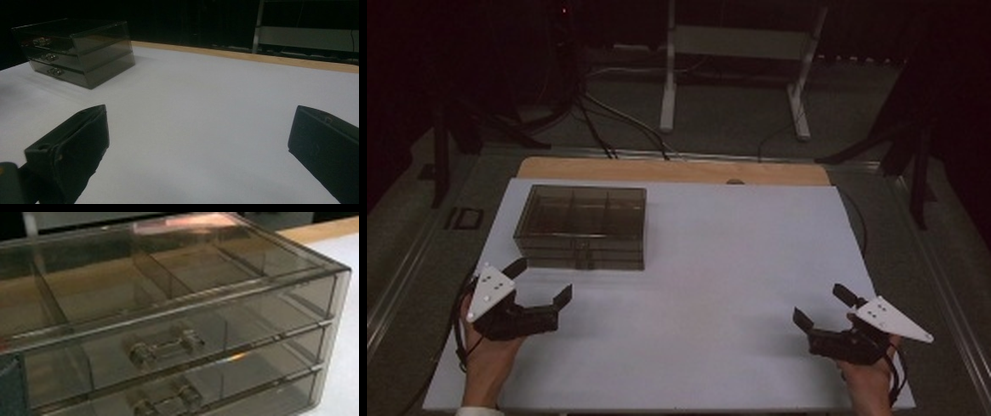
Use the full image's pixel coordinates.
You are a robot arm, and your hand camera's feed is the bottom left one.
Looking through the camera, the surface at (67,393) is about 18.6 cm away.
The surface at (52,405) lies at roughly 18.5 cm from the camera.
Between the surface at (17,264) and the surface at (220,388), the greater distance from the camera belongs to the surface at (17,264).
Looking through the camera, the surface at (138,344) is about 19.3 cm away.
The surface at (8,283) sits 27.3 cm from the camera.
